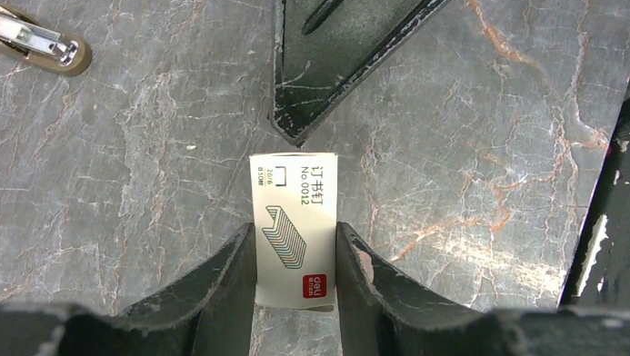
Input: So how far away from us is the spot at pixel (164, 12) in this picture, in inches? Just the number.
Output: 10.5
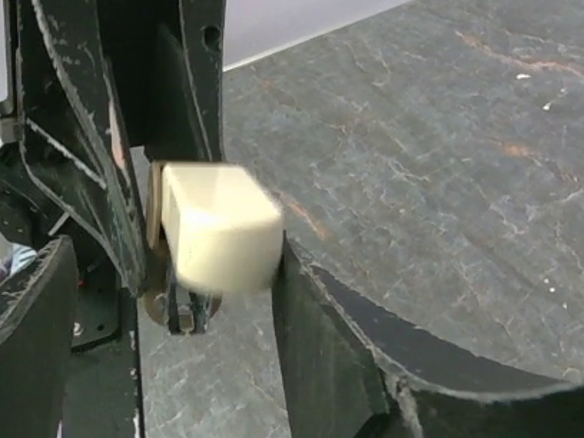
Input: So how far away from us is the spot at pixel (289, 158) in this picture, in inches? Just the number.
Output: 23.2
